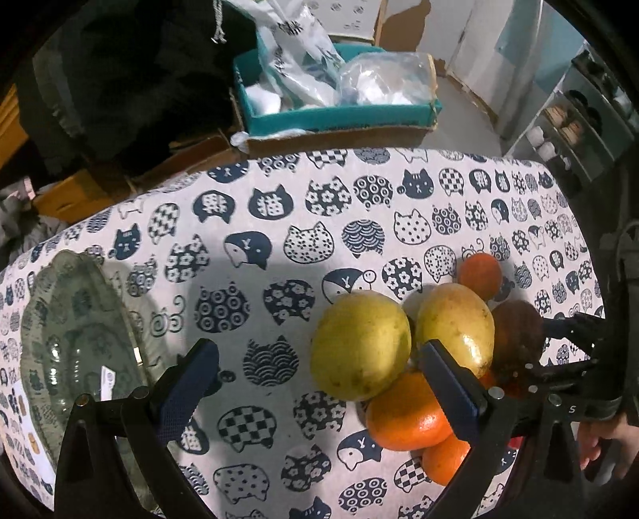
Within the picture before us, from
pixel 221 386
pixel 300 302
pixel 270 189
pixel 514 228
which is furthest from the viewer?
pixel 514 228

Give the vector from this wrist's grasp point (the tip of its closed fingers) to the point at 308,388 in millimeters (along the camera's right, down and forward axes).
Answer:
(-7, 50, 29)

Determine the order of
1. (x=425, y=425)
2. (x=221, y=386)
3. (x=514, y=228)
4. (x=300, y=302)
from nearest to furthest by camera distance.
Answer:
(x=425, y=425) < (x=221, y=386) < (x=300, y=302) < (x=514, y=228)

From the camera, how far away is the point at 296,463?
132mm

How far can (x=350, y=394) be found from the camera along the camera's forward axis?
0.121 m

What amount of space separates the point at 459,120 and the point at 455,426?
1.392 metres

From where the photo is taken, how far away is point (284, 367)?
6.34 inches

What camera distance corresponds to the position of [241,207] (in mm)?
196

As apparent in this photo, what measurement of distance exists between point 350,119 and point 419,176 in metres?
0.168

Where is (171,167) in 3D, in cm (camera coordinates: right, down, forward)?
(-38.6, -26.9, 52.1)

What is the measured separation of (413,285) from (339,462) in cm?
16.2

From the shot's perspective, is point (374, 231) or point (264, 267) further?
point (374, 231)

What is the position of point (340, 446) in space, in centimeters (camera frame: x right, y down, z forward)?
(1.7, 13.2, 14.8)

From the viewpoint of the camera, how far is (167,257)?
0.172m

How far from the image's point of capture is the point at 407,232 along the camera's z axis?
22.0 cm

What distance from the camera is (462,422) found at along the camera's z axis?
2.49 inches

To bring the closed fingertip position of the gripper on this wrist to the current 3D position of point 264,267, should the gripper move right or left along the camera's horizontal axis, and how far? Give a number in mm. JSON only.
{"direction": "left", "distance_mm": 41}

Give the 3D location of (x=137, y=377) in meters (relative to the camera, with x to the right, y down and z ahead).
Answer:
(-0.151, 0.091, 0.150)

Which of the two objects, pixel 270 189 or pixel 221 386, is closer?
pixel 221 386

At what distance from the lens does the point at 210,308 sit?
159mm

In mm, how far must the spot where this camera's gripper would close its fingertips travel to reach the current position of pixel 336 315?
16

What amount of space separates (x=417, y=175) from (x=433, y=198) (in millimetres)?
29

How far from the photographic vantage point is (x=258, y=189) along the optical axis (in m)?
0.203

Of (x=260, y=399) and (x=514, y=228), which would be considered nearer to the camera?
(x=260, y=399)

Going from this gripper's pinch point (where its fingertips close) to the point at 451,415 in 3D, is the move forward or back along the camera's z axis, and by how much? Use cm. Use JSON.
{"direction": "back", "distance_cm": 5.9}

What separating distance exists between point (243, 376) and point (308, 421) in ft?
0.186

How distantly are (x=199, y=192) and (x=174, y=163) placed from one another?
476 mm
